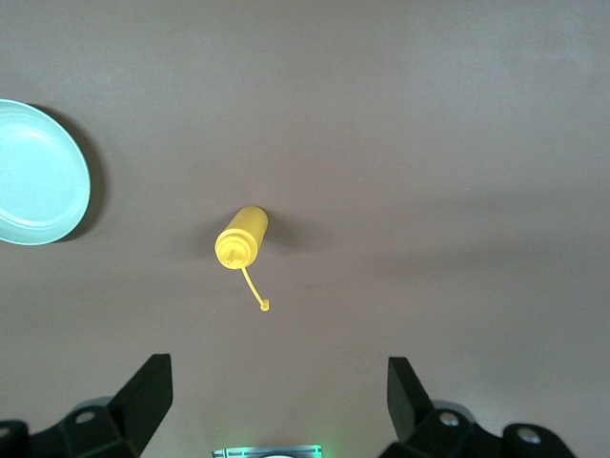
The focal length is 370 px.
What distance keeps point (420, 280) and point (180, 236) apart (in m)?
0.374

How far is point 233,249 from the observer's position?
0.402 meters

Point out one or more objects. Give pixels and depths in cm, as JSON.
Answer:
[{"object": "mustard bottle", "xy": [239, 238], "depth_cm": 40.5}, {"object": "mint-green plate", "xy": [37, 176], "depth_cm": 52.1}]

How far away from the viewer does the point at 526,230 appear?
553mm

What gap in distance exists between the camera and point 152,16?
1.545ft

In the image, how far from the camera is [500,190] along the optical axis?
21.10 inches

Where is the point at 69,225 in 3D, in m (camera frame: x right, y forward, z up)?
(-0.341, 0.523, 0.007)

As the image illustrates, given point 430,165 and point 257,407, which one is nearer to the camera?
point 430,165

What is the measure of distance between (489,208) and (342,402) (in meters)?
0.401

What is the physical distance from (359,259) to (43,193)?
18.56 inches

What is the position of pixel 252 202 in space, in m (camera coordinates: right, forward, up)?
(-0.080, 0.539, 0.041)

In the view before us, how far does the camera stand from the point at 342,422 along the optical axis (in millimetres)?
650

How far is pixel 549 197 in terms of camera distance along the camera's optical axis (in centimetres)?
53.9

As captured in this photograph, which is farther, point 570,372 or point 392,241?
point 570,372

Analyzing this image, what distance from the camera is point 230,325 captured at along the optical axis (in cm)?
59.5

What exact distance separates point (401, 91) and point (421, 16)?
0.306ft

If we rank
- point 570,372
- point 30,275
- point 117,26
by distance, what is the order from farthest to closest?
point 570,372, point 30,275, point 117,26

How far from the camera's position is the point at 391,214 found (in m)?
0.544
